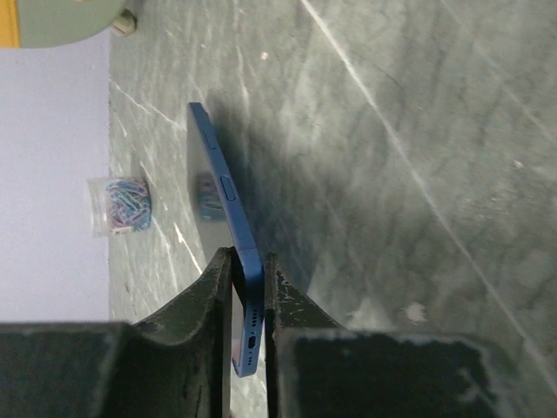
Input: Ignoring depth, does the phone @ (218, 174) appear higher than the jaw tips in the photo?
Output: Yes
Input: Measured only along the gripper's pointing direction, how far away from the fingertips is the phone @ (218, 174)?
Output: Roughly 0.04 m
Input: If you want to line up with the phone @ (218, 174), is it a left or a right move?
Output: Left
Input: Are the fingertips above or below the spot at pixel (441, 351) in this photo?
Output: Above
